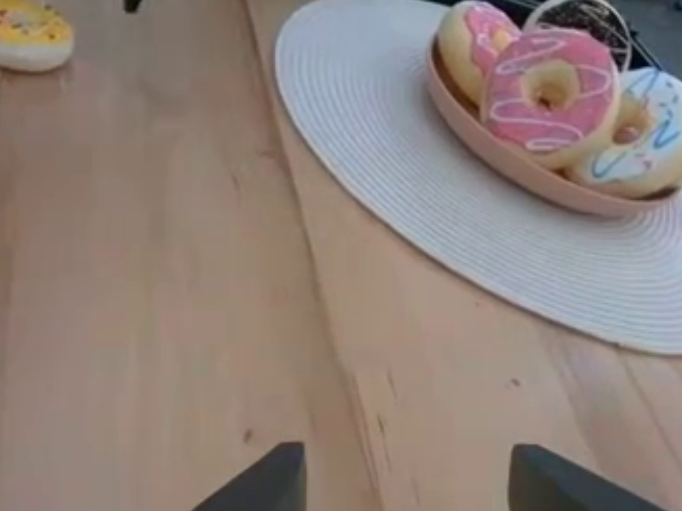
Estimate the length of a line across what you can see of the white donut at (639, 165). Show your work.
Physical span: about 7.6 cm
Edge pixels: (614, 194), (679, 80)
Span in the image = sqrt((679 - 614)^2 + (194 - 80)^2) = 131 px
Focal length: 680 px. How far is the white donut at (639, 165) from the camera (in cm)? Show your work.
Depth = focal length * physical span / span in the image = 680 * 7.6 / 131 = 39.5 cm
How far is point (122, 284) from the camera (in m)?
0.26
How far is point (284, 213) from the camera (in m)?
0.33
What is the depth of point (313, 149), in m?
0.36
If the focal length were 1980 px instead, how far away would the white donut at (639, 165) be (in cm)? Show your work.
Depth = focal length * physical span / span in the image = 1980 * 7.6 / 131 = 114.9 cm
